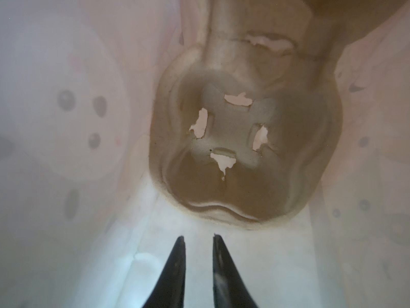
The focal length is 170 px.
**Question:** I need the actual distance from the spot at pixel (187, 286) to the spot at pixel (240, 261), not the on-screen one. Report lengths in m.
**Answer:** 0.054 m

**Question:** I need the actual distance from the spot at pixel (194, 258) to the spot at pixel (240, 280), not the on-screen one. Report lengths in m.
**Answer:** 0.118 m

**Question:** I need the actual distance from the spot at pixel (210, 231) to the spot at pixel (189, 257), not the on-screen one. Report lengths in m.
**Answer:** 0.031 m

**Question:** quick check: the spot at pixel (210, 231) or the spot at pixel (240, 280) closer to cam?
**Answer:** The spot at pixel (240, 280)

**Question:** Range to the spot at pixel (187, 286) in m?
**Answer:** 0.162 m

**Question:** The spot at pixel (194, 258) — depth in m?
**Answer:** 0.171 m

**Question:** Quick one: depth of the spot at pixel (240, 261) in m?
**Answer:** 0.171 m

